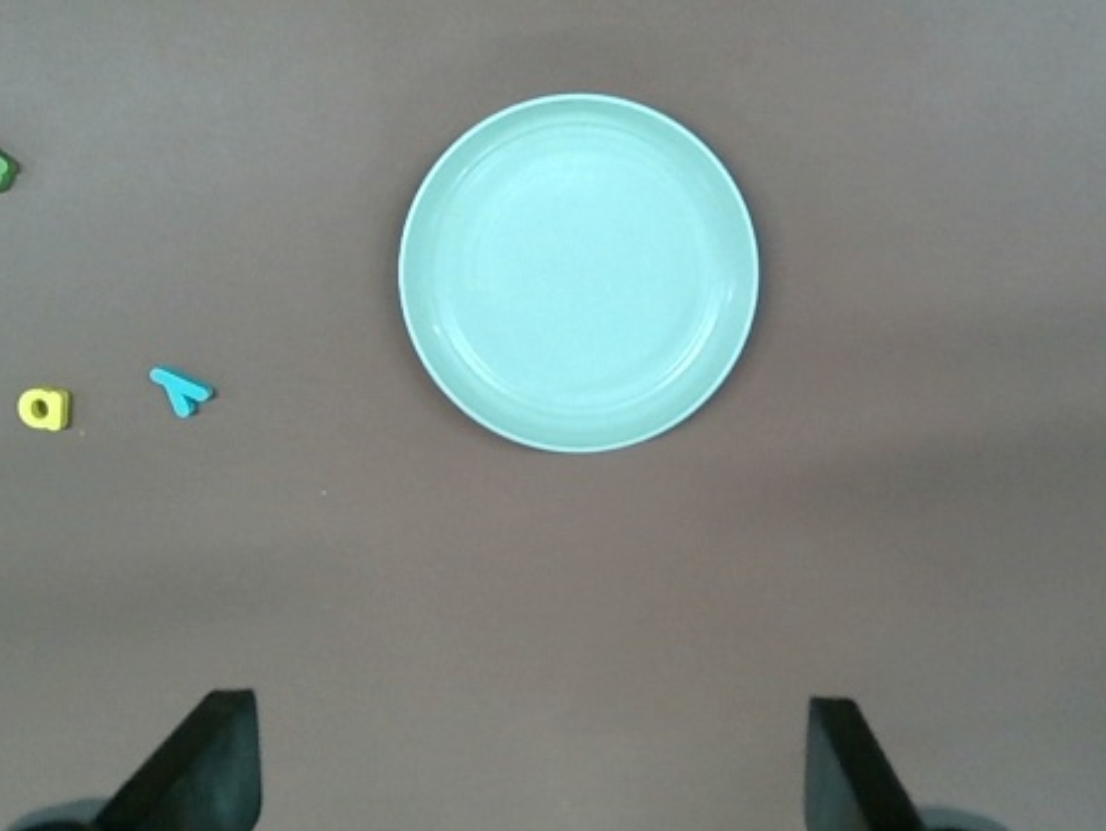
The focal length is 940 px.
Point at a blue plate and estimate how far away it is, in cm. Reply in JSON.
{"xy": [578, 259], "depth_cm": 53.3}
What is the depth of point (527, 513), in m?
0.570
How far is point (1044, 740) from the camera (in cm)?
60.6
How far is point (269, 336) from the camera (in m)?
0.545
